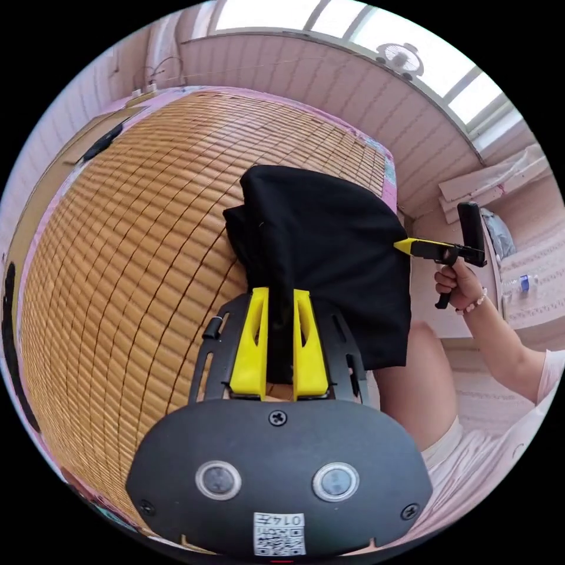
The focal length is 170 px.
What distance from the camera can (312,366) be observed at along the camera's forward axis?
6.9 cm

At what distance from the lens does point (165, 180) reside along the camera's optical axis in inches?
8.46

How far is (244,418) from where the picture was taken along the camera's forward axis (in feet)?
0.146

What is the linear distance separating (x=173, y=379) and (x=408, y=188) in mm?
1483

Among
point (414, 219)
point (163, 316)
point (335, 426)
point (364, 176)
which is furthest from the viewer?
point (414, 219)

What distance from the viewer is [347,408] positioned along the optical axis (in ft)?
0.155

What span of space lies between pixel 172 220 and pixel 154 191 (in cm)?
9.0

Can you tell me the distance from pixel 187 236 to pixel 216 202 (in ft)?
0.237

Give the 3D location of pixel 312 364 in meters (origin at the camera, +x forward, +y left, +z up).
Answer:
(0.070, -0.013, -0.034)

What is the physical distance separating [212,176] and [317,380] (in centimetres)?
32.3

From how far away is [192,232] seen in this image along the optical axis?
20.8 cm

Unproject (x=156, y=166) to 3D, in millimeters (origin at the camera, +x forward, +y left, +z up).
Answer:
(217, 256, 246)

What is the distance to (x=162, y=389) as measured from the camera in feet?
0.504

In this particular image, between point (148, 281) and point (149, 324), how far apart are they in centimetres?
5.8

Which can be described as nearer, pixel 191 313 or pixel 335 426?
pixel 335 426

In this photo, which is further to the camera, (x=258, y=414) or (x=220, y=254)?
(x=220, y=254)

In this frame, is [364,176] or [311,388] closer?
[311,388]

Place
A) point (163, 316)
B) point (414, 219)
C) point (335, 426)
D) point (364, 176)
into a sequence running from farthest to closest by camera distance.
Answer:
1. point (414, 219)
2. point (364, 176)
3. point (163, 316)
4. point (335, 426)

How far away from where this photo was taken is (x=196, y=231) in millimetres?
210

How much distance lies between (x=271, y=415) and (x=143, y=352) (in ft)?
0.703

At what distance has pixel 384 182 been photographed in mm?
352

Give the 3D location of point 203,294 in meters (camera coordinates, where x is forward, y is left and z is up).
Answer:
(0.195, 0.101, -0.007)

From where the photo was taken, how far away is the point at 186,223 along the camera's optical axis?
209 mm
